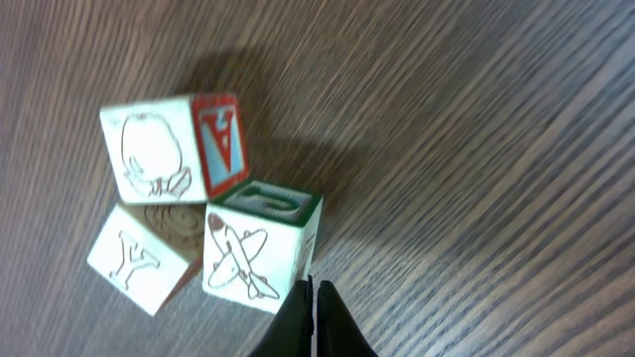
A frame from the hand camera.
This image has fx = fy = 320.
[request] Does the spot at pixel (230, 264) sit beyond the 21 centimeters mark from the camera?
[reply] no
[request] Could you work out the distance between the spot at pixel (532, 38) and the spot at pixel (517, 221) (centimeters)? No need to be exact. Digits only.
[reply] 5
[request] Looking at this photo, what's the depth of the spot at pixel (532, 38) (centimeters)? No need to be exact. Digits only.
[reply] 9
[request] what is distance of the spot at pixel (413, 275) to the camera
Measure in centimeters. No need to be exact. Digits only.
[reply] 11
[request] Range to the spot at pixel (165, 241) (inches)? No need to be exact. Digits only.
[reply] 4
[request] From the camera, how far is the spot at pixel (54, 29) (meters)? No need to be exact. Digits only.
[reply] 0.12
